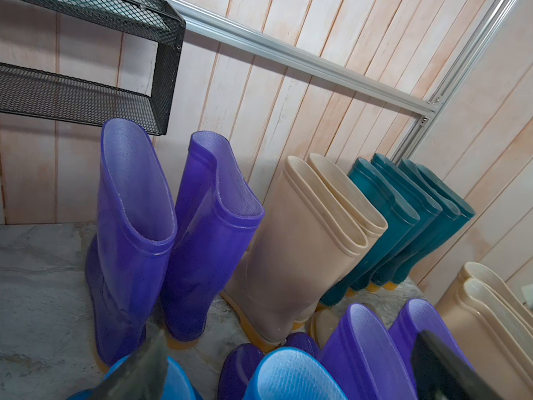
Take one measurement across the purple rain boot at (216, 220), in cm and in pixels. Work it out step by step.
Physical size: about 27.4 cm
Edges: (188, 347), (232, 151)
Size in pixels = sqrt((232 - 188)^2 + (347 - 151)^2) = 201 px
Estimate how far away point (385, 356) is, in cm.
20.6
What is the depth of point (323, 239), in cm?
34.6
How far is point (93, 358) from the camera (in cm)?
36.7
